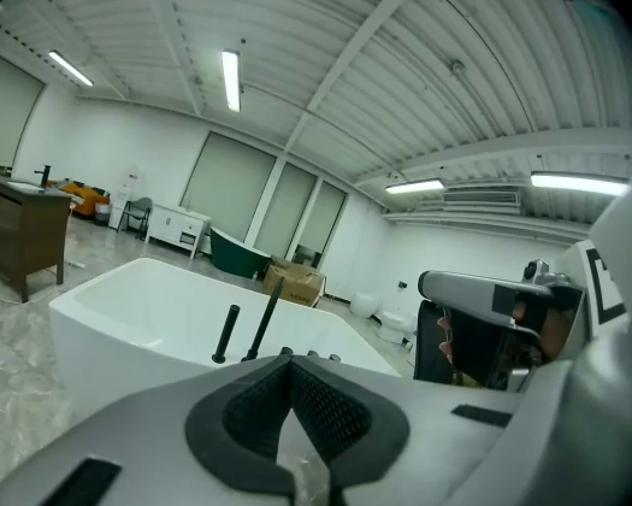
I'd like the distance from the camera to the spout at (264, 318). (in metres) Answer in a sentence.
The spout at (264, 318) is at a depth of 0.49 m.
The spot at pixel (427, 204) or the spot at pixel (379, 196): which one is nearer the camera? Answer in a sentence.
Of the spot at pixel (427, 204) and the spot at pixel (379, 196), the one in front from the camera's view is the spot at pixel (427, 204).
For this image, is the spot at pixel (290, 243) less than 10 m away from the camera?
Yes.
